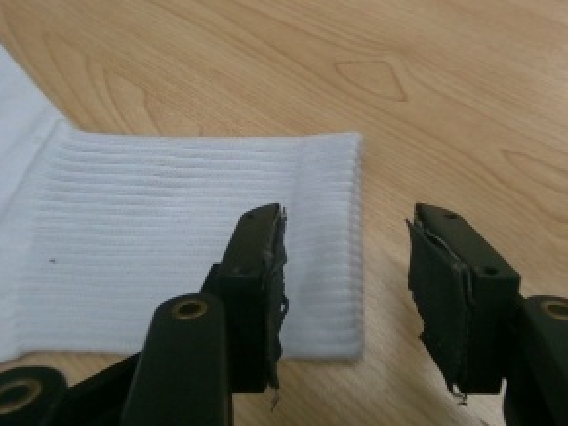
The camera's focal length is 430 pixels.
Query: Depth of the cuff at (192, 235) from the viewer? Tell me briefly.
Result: Roughly 0.140 meters from the viewpoint.
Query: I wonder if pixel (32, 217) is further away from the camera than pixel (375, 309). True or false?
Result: True.
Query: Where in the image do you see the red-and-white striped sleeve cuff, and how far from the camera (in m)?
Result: I can't see the red-and-white striped sleeve cuff here.
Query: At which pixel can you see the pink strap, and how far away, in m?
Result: I'd need a view that shows the pink strap, and this one doesn't.
